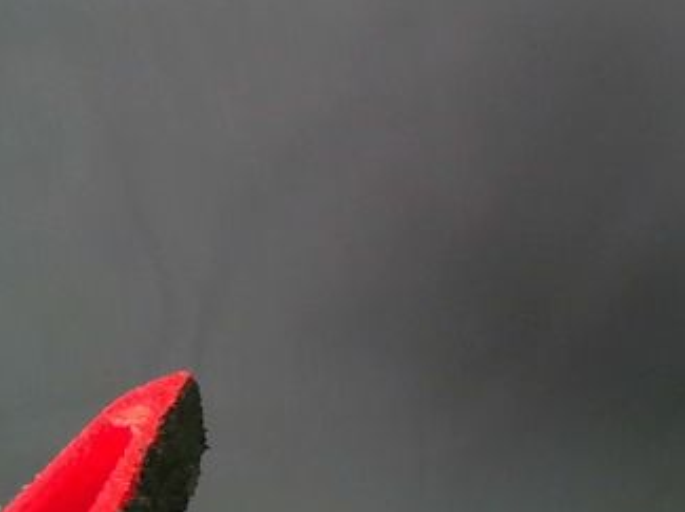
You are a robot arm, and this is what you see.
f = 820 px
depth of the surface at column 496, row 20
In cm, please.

19.5 centimetres.

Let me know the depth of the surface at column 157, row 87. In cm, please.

21.3 centimetres.

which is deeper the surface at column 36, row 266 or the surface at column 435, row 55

The surface at column 36, row 266.

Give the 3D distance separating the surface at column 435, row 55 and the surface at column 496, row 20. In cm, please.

1.8 centimetres.

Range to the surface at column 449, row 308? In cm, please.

22.9 centimetres.

